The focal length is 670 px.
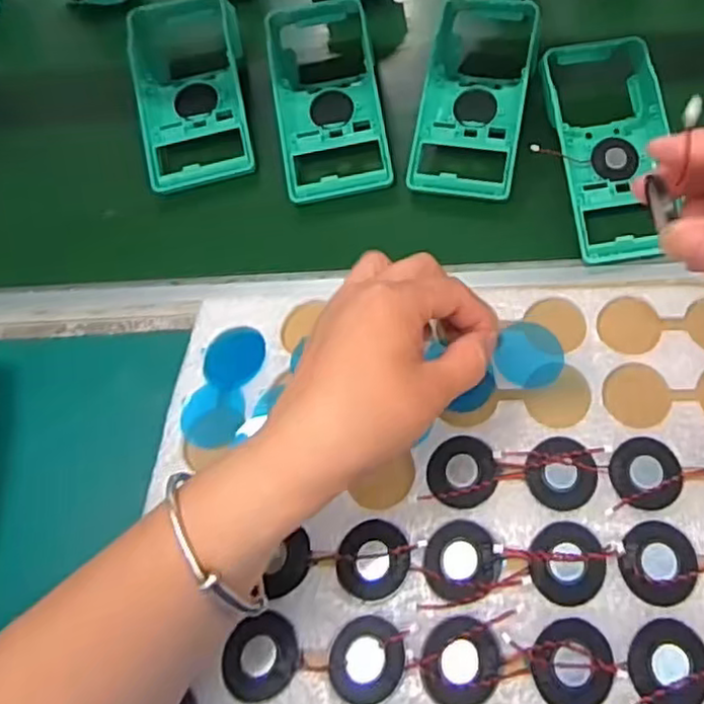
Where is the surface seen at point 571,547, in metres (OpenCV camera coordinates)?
(0.106, 0.088, 0.315)

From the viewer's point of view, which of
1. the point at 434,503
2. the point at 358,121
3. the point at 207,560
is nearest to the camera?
the point at 207,560

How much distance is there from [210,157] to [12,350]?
19.7 cm

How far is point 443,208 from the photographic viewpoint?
1.697ft

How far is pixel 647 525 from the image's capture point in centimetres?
31.0

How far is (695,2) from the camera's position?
564 millimetres

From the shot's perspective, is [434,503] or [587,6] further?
[587,6]

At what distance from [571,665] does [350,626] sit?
10.0 cm

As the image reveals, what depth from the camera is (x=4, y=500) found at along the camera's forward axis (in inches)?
19.40

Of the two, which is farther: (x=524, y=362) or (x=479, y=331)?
(x=524, y=362)

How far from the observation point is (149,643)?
320 millimetres

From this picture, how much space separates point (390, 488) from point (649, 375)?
0.146m

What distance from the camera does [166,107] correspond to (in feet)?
1.916

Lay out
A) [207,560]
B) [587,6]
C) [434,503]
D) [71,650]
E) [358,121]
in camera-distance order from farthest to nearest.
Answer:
[587,6] → [358,121] → [434,503] → [71,650] → [207,560]

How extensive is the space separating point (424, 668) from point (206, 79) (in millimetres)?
484

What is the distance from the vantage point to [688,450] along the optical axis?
1.039ft

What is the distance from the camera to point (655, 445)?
321 mm

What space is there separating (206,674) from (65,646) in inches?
2.49

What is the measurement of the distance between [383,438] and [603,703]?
0.149 meters

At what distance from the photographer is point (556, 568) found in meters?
0.314

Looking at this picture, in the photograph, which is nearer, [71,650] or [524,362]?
[71,650]

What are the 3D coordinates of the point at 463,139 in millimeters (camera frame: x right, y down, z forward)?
(90, -168, 495)

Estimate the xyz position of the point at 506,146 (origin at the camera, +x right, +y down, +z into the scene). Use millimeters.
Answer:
(120, -158, 477)
